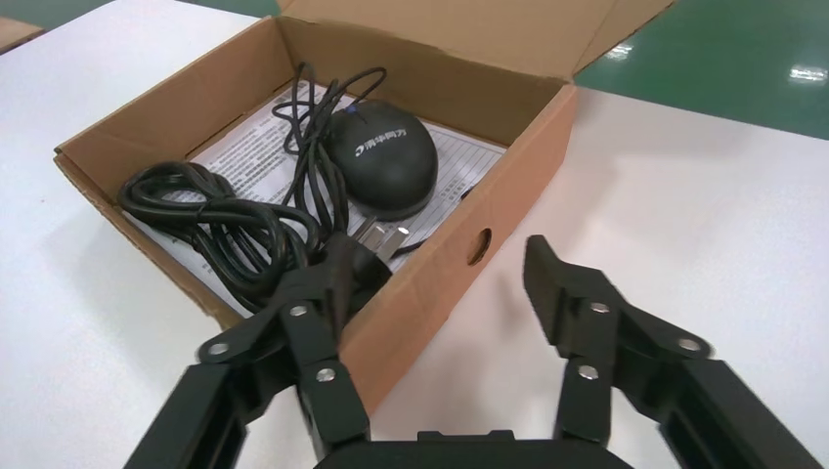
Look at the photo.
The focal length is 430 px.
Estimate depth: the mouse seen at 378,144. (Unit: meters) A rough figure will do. I'd estimate 0.24m.
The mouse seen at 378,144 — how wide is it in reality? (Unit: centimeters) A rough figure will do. That'd be about 6cm.
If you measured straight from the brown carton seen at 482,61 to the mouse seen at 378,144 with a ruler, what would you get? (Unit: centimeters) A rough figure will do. 8cm or so.
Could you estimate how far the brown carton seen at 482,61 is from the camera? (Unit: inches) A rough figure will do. Somewhere near 10in.
